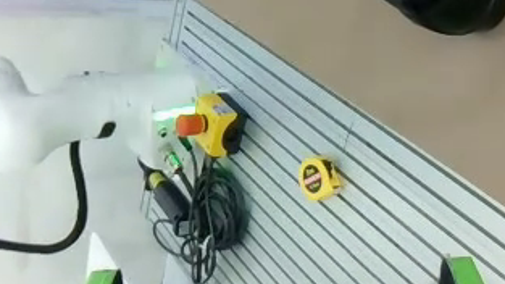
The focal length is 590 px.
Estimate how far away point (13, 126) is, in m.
0.835
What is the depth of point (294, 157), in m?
0.854
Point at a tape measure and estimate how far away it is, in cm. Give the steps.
Position in the image: (317, 176)
Opposite edges: (311, 159), (327, 198)
Size in the image = sqrt((327 - 311)**2 + (198 - 159)**2) = 42 px
Physical size ~ 5.6 cm
Distance from the camera = focal length * physical size / size in the image = 590 * 5.6 / 42 = 78.7 cm
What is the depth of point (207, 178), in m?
0.997
